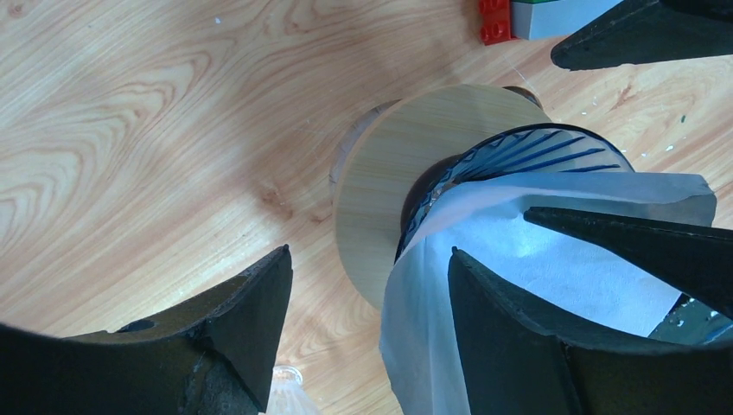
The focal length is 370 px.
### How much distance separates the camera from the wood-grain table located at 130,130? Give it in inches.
9.0 in

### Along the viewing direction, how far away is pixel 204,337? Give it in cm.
7.0 cm

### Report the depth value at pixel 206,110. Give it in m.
0.235 m

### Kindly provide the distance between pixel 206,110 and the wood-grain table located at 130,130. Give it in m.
0.047 m

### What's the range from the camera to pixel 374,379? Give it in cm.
32.7 cm

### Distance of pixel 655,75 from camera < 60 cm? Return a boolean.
true

